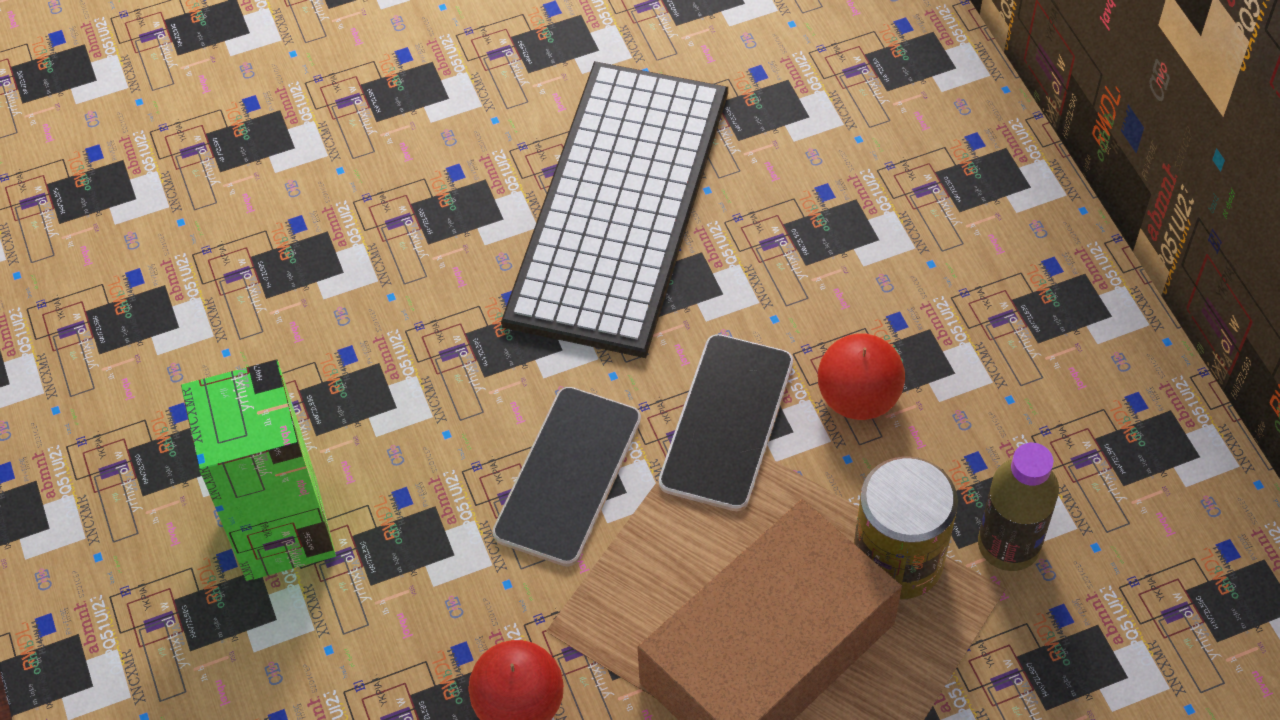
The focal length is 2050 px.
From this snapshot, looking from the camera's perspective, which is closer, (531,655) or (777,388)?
(531,655)

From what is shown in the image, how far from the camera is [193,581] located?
5.472ft

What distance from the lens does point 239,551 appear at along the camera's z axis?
5.324 feet

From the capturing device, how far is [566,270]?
1801 millimetres

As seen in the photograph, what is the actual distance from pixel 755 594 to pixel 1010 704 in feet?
0.721

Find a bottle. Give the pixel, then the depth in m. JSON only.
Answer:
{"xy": [1019, 509], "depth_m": 1.573}

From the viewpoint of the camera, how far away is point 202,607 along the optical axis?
165.5 centimetres

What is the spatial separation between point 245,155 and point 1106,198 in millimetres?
785

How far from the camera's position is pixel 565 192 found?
1.846 m

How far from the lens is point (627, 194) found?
184.3 centimetres

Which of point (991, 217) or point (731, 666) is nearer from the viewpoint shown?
point (731, 666)

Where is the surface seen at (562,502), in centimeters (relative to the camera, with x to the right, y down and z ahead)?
(-6.4, 11.7, 168.9)

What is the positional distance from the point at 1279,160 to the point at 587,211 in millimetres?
607

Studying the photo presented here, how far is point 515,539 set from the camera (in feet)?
5.486

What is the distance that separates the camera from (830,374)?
1.694m

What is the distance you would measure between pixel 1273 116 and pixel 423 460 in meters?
0.730

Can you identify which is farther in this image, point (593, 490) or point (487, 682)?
point (593, 490)

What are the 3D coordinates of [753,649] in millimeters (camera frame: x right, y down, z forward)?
(85, 218, 1546)
